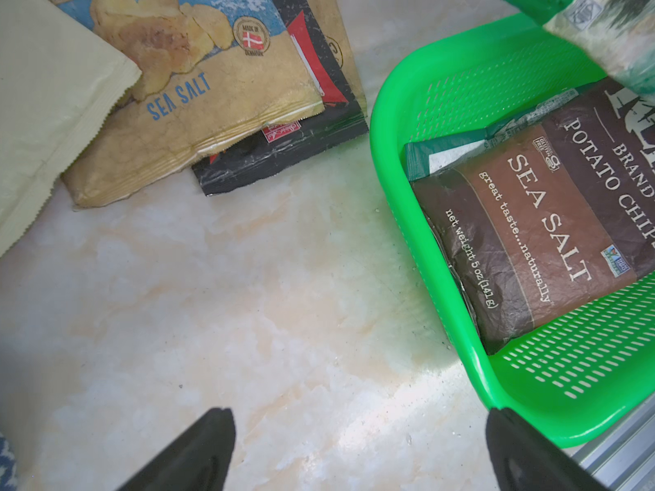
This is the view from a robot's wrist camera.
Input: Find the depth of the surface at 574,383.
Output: 18.3 cm
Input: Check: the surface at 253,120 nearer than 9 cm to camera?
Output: nope
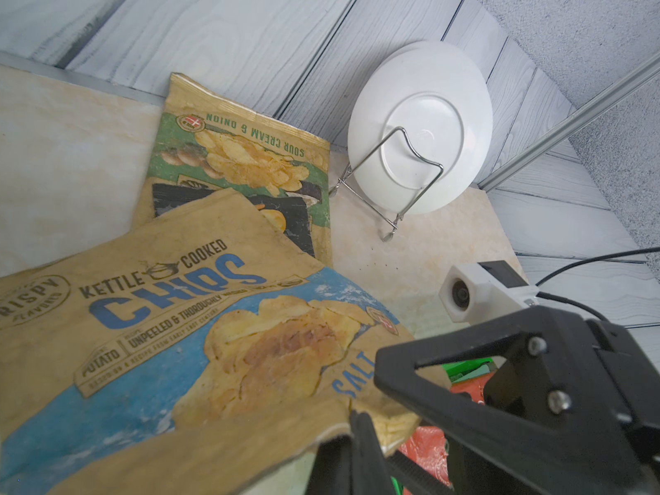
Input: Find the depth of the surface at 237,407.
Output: 12.4 cm
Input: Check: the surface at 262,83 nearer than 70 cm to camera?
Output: yep
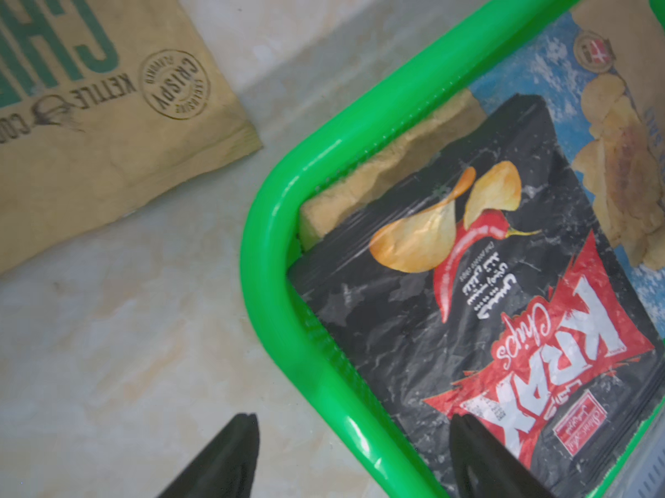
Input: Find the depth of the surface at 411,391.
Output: 13.1 cm
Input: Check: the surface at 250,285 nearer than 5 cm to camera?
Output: nope
